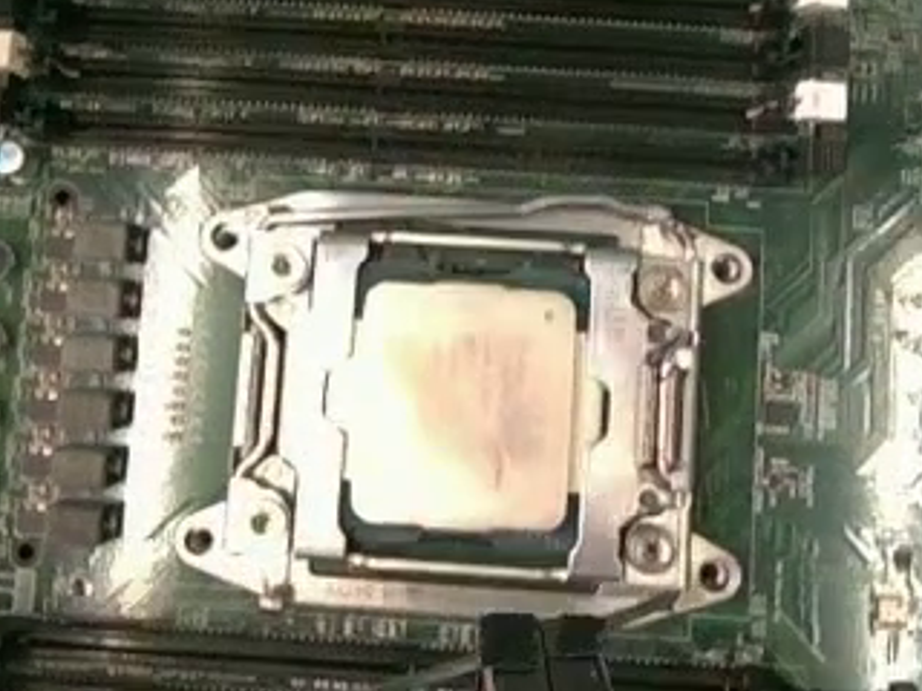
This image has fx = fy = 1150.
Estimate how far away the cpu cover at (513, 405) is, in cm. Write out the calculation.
Actual size ~ 8.3 cm
Opposite edges: (237, 395), (695, 413)
Size in the image = sqrt((695 - 237)**2 + (413 - 395)**2) = 458 px
Distance from the camera = focal length * actual size / size in the image = 1150 * 8.3 / 458 = 20.8 cm
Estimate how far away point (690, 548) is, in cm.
20.5
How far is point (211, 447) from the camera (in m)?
0.21
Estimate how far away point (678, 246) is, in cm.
21.1
